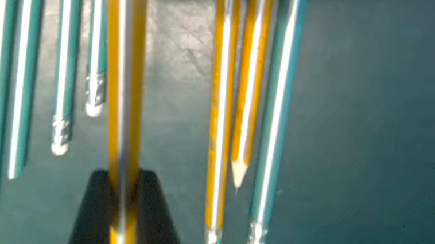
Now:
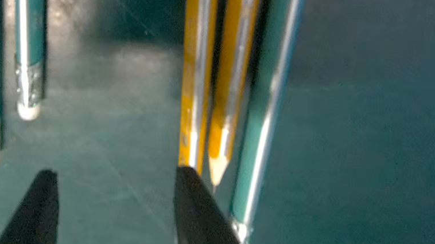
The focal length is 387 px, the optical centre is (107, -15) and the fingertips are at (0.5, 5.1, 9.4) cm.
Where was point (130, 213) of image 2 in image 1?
[168, 207]
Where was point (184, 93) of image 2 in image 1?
[213, 105]
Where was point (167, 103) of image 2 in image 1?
[200, 113]
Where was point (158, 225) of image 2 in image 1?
[190, 221]
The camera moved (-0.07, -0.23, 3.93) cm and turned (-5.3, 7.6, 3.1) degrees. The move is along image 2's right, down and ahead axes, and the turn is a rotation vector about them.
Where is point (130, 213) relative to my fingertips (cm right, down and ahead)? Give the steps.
In image 1: (168, 207)
Lens distortion: small
Corrected for the turn = (168, 207) rotated by (5.3, -7.6, -3.1) degrees = (125, 157)
Shift in y = 157 - 213 = -56 px
Pixels from centre = 157 - (-15) = 172 px
Depth = (focal length × move down - pixels from centre × move ahead) / shift = (387 × (-0.23) - 172 × 3.93) / (-56) = (-89.01 - 675.96) / (-56) = -764.97 / (-56) = 13.7 cm
Right of the camera ≈ 0.8 cm
Down from the camera ≈ 7.6 cm
Offset = (right, down, depth) - fingertips = (0.8, 7.6, 13.7) - (0.5, 5.1, 9.4) = (0.3, 2.5, 4.3) cm
Between the fingers? no
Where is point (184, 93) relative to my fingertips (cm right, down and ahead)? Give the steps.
In image 1: (213, 105)
Lens distortion: small, but non-square pixels can throw off triangulation
Depth by eye ≈ 10.5 cm
Right of the camera ≈ 2.1 cm
Down from the camera ≈ 2.7 cm
Offset = (right, down, depth) - fingertips = (2.1, 2.7, 10.5) - (0.5, 5.1, 9.4) = (1.6, -2.4, 1.1) cm
Between the fingers? no
